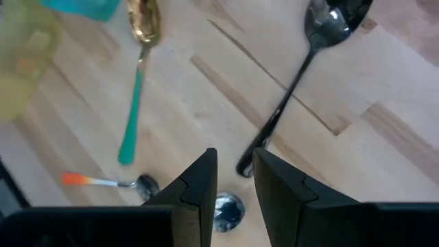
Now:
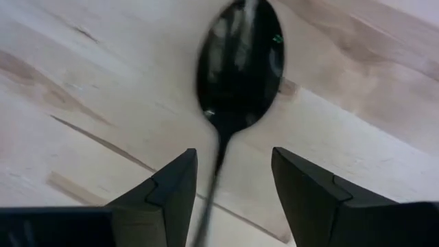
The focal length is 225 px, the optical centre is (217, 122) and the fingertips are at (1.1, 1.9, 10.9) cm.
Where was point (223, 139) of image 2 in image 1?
[311, 53]
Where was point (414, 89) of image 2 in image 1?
out of view
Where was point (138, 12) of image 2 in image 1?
out of view
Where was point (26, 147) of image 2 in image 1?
[186, 36]
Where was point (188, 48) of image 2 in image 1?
out of view
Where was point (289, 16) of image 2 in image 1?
out of view
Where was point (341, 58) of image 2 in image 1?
[417, 8]
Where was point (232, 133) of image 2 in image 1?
[318, 49]
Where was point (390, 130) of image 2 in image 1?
out of view
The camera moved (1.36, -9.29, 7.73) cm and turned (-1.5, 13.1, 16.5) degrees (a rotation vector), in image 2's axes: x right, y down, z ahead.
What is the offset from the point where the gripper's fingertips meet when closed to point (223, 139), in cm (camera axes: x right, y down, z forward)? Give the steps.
In image 1: (311, 53)
Lens distortion: small
Corrected for the turn = (311, 53) rotated by (1.5, -13.1, -16.5) degrees = (234, 35)
Parallax in y = 35 - 139 = -104 px
Pixels from centre = 35 - 122 = -87 px
Depth = (focal length * move down - pixels from centre * move ahead) / parallax = (225 * (-9.29) - (-87) * 7.73) / (-104) = (-2090.25 - (-672.51)) / (-104) = -1417.74 / (-104) = 13.6 cm
Right of the camera = (x - centre x) * depth / focal length = (223 - 217) * 13.6 / 225 = 0.4 cm
Down from the camera = (y - centre y) * depth / focal length = (139 - 122) * 13.6 / 225 = 1.0 cm
From the fingertips = (right, down, depth) - fingertips = (0.4, 1.0, 13.6) - (1.1, 1.9, 10.9) = (-0.7, -0.9, 2.7) cm
Between the fingers? no
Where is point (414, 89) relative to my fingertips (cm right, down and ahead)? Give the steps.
In image 1: out of view, so can't triangulate
Estimated depth ~ 12.0 cm
Right of the camera ~ 10.7 cm
Down from the camera ~ -1.8 cm
From the fingertips = (right, down, depth) - fingertips = (10.7, -1.8, 12.0) - (1.1, 1.9, 10.9) = (9.6, -3.7, 1.1) cm
Between the fingers? no
